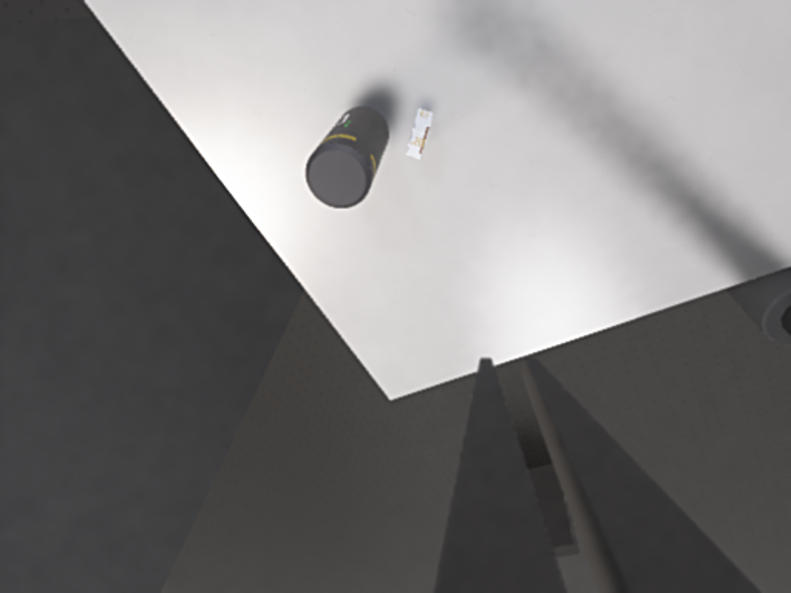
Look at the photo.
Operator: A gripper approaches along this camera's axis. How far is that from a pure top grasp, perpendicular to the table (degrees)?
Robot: 34
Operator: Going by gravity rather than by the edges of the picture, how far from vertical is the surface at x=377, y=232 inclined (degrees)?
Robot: 90
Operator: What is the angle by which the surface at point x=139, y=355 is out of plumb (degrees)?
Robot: 0
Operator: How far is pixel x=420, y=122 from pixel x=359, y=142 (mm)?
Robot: 76
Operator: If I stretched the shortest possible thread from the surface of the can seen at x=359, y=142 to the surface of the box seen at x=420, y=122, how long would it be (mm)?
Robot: 21
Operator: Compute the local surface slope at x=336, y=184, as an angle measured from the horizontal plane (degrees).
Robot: 0
